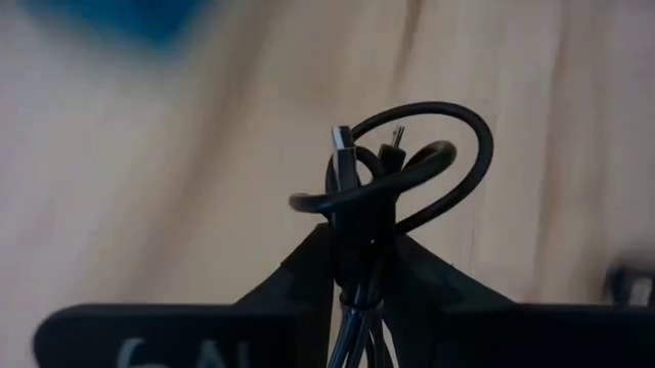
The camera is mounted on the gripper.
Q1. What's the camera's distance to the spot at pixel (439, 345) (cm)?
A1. Close to 6.0 centimeters.

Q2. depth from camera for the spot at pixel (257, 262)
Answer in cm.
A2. Its depth is about 23.4 centimeters.

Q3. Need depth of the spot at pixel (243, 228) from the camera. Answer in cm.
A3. Roughly 24.2 centimeters.

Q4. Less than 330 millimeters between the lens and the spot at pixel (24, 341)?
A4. Yes

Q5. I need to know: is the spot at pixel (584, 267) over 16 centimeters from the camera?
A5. Yes

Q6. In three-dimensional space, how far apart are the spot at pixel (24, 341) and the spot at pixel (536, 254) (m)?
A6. Around 0.354 meters.

